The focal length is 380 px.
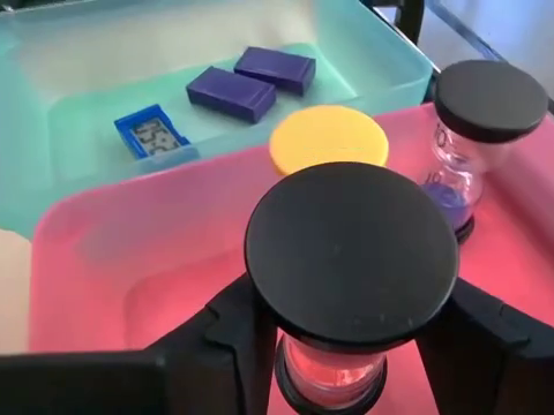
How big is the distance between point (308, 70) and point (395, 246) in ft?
0.864

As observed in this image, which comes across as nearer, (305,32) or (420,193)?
(420,193)

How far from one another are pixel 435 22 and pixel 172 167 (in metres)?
2.362

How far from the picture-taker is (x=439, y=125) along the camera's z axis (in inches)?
6.40

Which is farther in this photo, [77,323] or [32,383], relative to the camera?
[77,323]

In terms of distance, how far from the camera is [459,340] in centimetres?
7.0

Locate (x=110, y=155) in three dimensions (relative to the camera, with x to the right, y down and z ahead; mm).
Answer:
(-121, -38, 286)

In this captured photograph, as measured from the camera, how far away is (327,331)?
0.069m

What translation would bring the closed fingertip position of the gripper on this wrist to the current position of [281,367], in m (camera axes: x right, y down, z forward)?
(-0.020, 0.028, 0.003)

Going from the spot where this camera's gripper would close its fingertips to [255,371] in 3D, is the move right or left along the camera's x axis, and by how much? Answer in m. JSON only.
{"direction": "left", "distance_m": 0.025}

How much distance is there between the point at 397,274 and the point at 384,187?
22 mm

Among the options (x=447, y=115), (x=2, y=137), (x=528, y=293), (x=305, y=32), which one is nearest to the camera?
(x=447, y=115)

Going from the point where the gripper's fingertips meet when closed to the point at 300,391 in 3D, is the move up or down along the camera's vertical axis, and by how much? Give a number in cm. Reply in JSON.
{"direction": "down", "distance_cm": 3.3}

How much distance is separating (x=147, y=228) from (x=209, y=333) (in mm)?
144

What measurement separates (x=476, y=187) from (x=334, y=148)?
105mm

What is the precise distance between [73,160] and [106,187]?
133mm

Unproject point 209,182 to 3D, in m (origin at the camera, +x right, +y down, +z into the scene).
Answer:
(-0.033, -0.012, 0.191)

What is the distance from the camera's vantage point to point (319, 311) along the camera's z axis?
71mm

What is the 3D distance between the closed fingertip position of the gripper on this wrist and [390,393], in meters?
0.103

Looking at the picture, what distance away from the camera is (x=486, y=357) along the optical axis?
0.061 m

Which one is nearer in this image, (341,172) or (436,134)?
(341,172)

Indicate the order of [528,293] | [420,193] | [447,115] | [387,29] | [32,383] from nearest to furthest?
[32,383] < [420,193] < [447,115] < [528,293] < [387,29]

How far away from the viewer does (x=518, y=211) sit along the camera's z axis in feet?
0.731

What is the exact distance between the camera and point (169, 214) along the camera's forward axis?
196 millimetres

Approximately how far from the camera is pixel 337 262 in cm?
7.7

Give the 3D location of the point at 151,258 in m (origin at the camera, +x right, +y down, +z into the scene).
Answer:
(-0.068, 0.028, 0.214)

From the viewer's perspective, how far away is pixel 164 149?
265 millimetres
